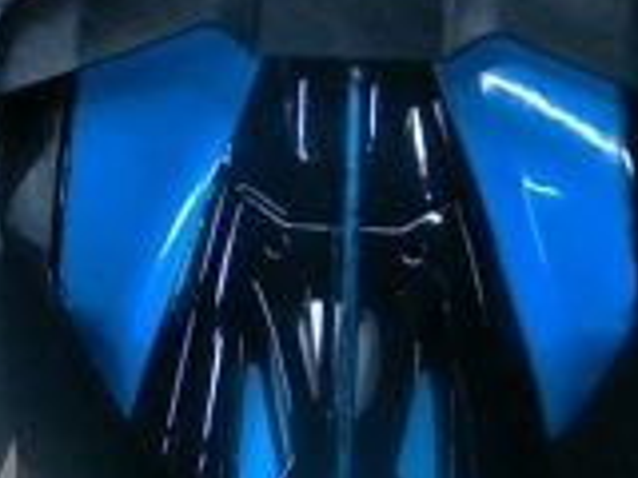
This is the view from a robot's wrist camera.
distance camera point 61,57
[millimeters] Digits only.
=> 68
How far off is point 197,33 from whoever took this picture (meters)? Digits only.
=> 0.071
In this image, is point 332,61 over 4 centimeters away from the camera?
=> Yes.
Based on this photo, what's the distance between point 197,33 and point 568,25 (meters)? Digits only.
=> 0.030
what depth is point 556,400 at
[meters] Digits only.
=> 0.075
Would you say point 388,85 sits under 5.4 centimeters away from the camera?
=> No.
